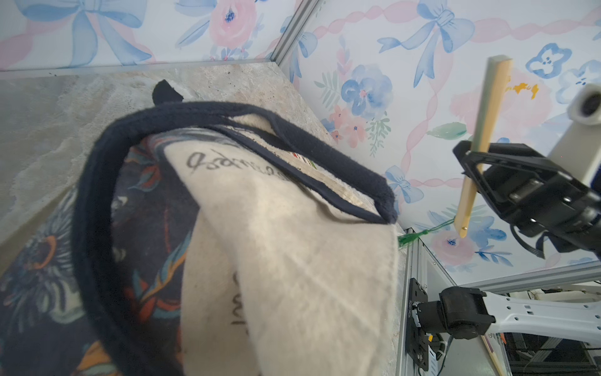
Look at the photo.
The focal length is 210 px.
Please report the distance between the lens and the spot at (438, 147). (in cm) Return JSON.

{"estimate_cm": 60.2}

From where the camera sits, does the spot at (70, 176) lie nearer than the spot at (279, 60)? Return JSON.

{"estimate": true}

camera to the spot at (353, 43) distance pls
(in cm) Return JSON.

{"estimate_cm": 58.7}

